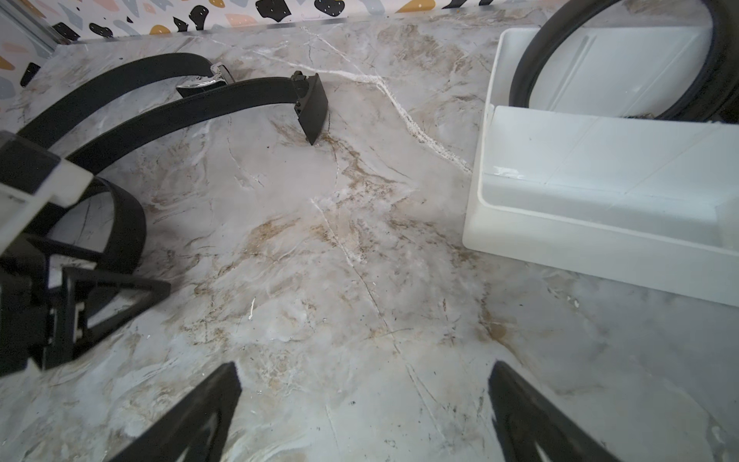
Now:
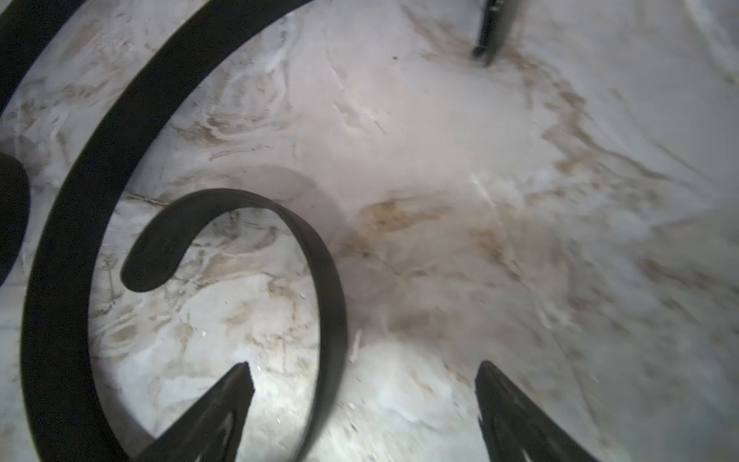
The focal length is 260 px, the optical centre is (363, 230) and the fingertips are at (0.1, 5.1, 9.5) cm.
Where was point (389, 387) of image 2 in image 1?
[272, 326]
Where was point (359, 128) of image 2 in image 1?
[249, 187]
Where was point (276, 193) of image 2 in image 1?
[200, 233]
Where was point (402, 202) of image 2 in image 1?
[274, 221]
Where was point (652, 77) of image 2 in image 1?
[385, 139]
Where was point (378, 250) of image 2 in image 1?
[263, 250]
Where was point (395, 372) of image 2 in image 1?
[275, 316]
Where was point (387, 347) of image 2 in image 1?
[269, 304]
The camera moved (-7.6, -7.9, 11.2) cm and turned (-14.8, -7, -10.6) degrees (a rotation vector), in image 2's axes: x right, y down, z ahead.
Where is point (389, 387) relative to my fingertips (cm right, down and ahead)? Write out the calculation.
Same point in image 1: (272, 326)
Lens distortion: small
Without the rotation = (272, 326) rotated by (14.8, 7, 10.6) degrees = (301, 239)
Disparity in y = 239 − 387 = -148 px
Pixels from centre = 239 − 230 = 9 px
Depth = (focal length × move down − pixels from centre × move ahead) ÷ disparity = (260 × (-7.9) − 9 × 11.2) ÷ (-148) = (-2054 − 100.8) ÷ (-148) = -2154.8 ÷ (-148) = 14.6 cm
Right of the camera ≈ 1.4 cm
Down from the camera ≈ 8.3 cm
Offset = (right, down, depth) − fingertips = (1.4, 8.3, 14.6) − (0.1, 5.1, 9.5) = (1.3, 3.2, 5.1) cm
Would closing now pinch that exact spot? no
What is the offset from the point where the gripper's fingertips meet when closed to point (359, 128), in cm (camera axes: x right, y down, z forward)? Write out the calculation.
Same point in image 1: (249, 187)
Lens distortion: small
Without the rotation = (249, 187) rotated by (14.8, 7, 10.6) degrees = (293, 98)
Disparity in x = 293 − 359 = -66 px
Pixels from centre = 293 − 363 = -70 px
Depth = (focal length × move right − pixels from centre × move ahead) ÷ disparity = (260 × (-7.6) − (-70) × 11.2) ÷ (-66) = (-1976 − (-784)) ÷ (-66) = -1192 ÷ (-66) = 18.1 cm
Right of the camera ≈ -0.3 cm
Down from the camera ≈ -6.6 cm
Offset = (right, down, depth) − fingertips = (-0.3, -6.6, 18.1) − (0.1, 5.1, 9.5) = (-0.4, -11.7, 8.6) cm
Would closing now pinch that exact spot? no
